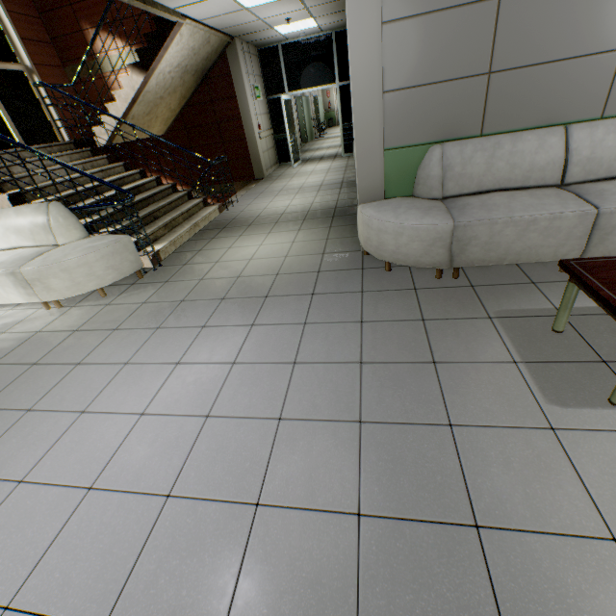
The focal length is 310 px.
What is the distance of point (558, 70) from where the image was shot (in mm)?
2680

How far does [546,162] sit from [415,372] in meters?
2.44

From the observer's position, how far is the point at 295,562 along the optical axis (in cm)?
131

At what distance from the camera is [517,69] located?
2.72 m

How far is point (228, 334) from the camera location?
2.79 meters

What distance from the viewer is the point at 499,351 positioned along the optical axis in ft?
6.99

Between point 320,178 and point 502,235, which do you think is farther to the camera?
point 320,178

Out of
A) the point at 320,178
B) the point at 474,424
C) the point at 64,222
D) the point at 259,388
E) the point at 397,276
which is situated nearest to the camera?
the point at 474,424

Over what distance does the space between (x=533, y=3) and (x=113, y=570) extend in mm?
4660

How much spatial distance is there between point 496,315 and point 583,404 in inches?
34.9

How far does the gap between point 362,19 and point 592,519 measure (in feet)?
12.2

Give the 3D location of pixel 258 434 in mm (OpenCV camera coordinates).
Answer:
(-301, 768, 1869)

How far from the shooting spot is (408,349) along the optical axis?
89.7 inches

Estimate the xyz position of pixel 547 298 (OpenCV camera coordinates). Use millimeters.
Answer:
(1964, -75, 2529)

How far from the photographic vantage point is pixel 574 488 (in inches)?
54.6

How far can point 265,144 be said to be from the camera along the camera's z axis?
9625 mm

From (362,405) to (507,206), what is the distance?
85.6 inches

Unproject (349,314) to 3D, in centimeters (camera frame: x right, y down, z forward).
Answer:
(38, 6, 277)

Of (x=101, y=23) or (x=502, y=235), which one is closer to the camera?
(x=502, y=235)

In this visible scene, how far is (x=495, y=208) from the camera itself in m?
2.69

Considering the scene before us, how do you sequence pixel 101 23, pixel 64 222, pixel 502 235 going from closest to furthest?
pixel 502 235, pixel 64 222, pixel 101 23

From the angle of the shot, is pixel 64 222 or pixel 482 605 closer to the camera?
pixel 482 605

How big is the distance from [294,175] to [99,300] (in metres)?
6.74
